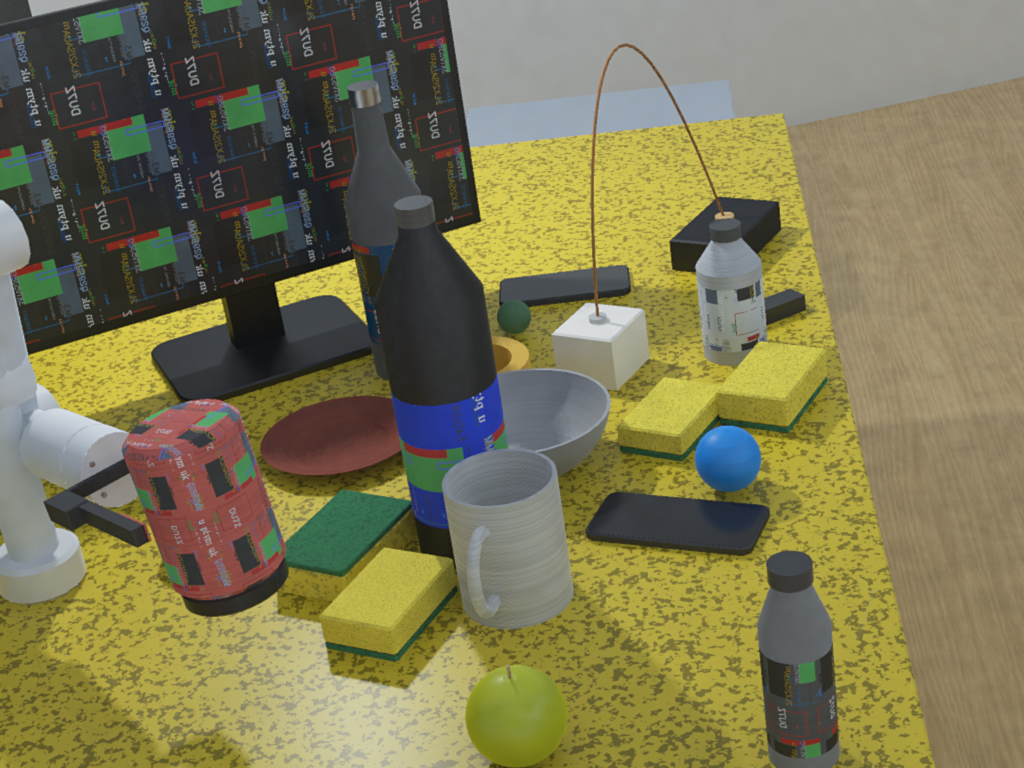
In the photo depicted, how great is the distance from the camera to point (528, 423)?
1689 millimetres

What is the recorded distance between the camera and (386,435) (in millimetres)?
1726

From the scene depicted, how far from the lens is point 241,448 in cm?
127.4

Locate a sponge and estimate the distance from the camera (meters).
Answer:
(344, 542), 1.503 meters

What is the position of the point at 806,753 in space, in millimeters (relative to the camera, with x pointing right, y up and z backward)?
(197, -247, -1209)

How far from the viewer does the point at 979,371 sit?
3.114 meters

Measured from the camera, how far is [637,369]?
70.14 inches

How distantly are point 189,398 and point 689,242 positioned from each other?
560 millimetres

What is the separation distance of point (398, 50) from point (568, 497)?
0.555 metres

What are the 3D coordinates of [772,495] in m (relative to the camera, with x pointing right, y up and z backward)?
(0.222, -0.095, -1.543)

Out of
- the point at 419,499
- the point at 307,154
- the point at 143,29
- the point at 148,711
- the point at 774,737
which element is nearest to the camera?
the point at 774,737

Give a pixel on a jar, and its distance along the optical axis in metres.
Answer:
(207, 506), 1.261 metres

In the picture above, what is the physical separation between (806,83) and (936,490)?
1.731 meters

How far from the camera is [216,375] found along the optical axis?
188.3 cm

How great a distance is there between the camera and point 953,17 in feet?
14.110

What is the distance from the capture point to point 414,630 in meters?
1.417

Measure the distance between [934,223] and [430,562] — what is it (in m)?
2.468

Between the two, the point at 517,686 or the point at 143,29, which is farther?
the point at 143,29

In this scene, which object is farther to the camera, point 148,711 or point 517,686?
point 148,711
